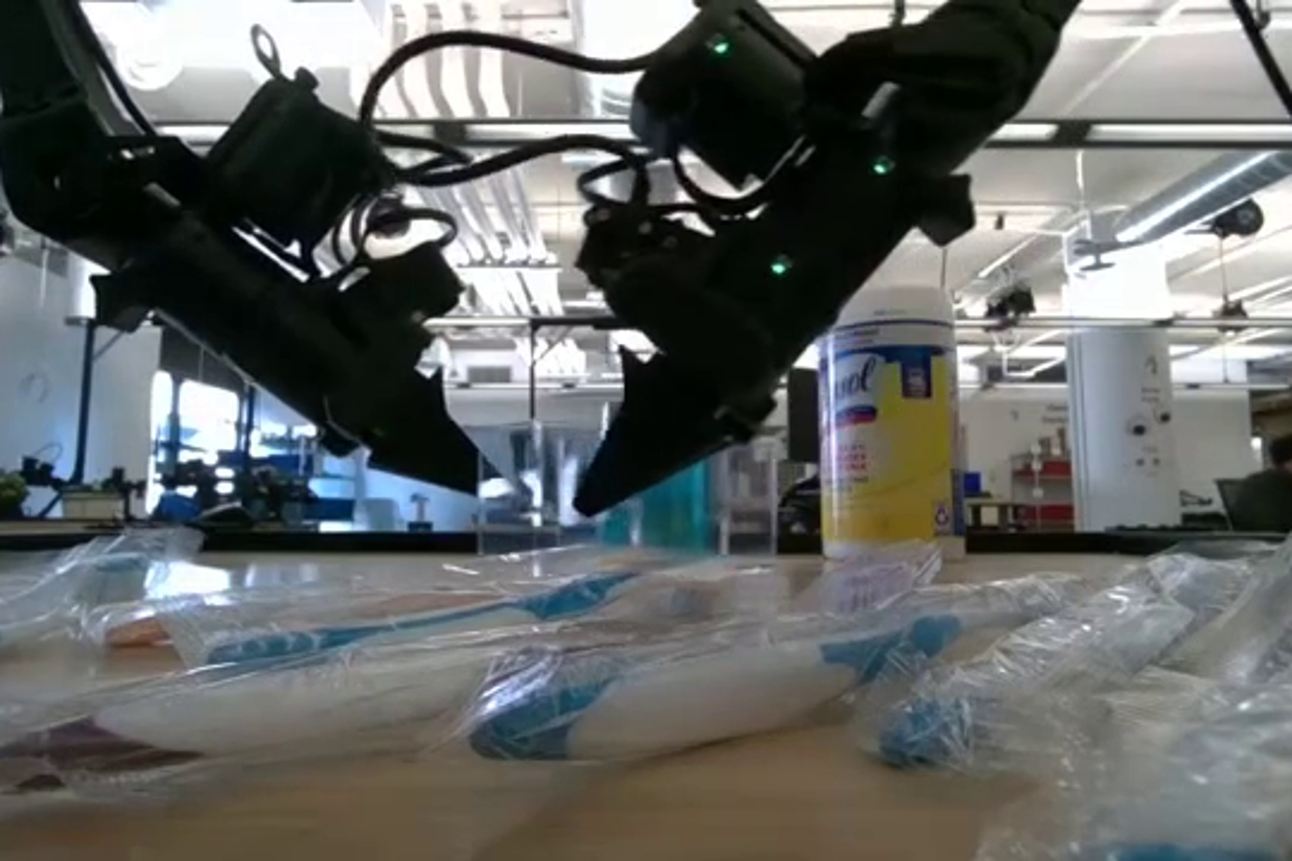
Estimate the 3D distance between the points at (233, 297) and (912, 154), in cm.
31.4
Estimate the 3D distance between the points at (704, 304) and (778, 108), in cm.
11.6
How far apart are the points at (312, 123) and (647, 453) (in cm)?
23.0
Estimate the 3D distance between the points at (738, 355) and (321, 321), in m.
0.225
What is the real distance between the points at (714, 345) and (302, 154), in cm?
24.4
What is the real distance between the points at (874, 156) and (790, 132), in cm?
3.7
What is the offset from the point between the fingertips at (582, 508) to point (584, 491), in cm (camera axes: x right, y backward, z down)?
0.1, 0.6, -0.8
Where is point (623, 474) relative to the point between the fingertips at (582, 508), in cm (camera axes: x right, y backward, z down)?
1.9, 1.4, -1.6
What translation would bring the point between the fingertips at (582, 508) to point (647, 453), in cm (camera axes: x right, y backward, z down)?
2.9, 1.7, -2.6
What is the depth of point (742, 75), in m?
0.325
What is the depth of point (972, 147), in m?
0.346
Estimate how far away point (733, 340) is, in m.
0.260
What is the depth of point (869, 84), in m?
0.327
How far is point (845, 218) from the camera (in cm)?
32.4
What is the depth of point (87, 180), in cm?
35.9
